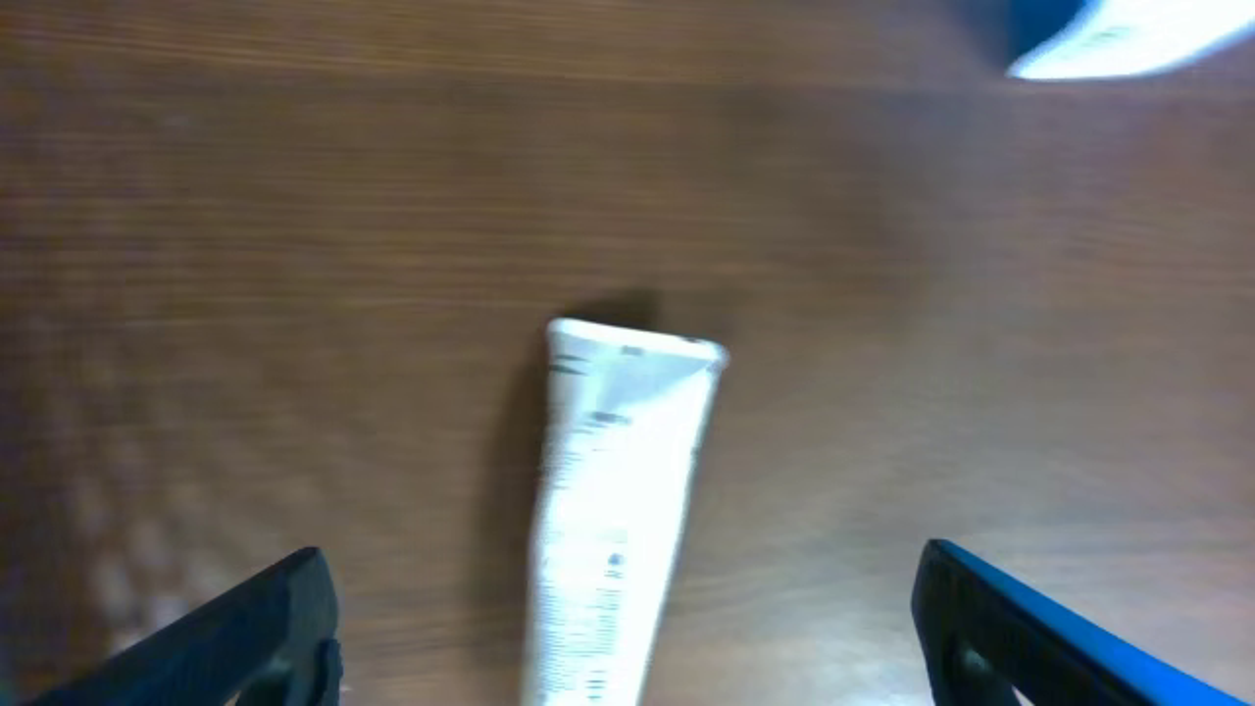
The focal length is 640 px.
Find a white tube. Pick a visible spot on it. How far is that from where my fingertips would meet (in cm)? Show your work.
Where the fingertips would meet: at (621, 580), depth: about 9.5 cm
White tube: at (634, 379), depth: about 27.5 cm
Ahead = object depth - fingertip depth = 27.5 - 9.5 = 18.0 cm
Right of the fingertips: about 0.4 cm
Down from the fingertips: about -2.3 cm
Straight-line distance = sqrt(ahead^2 + right^2 + down^2) = sqrt(18.0^2 + 0.4^2 + (-2.3)^2) = 18.2 cm
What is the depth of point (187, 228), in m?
0.27
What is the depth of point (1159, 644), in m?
0.38
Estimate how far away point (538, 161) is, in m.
0.28
